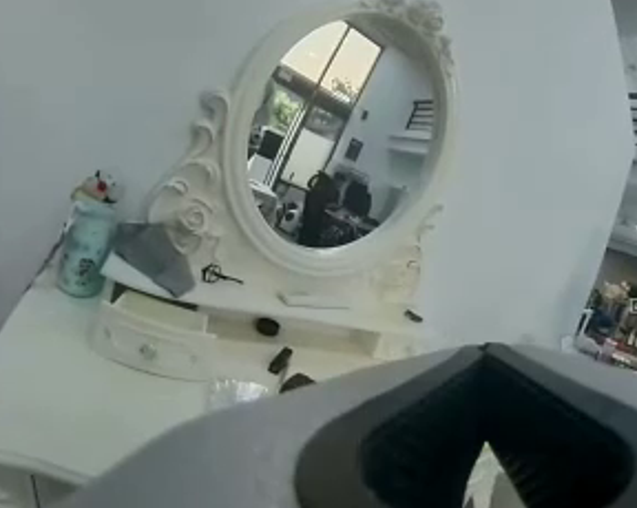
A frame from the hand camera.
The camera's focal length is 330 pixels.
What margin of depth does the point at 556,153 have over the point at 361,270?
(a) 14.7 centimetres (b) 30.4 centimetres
(a)
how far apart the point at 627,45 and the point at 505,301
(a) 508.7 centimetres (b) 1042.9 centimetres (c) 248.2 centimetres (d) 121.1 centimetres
(a)
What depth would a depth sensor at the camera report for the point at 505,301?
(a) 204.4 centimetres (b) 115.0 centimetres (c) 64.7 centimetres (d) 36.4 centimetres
(b)
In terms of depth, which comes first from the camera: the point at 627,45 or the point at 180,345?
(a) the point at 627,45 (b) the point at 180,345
(b)
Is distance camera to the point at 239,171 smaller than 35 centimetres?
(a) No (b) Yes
(a)
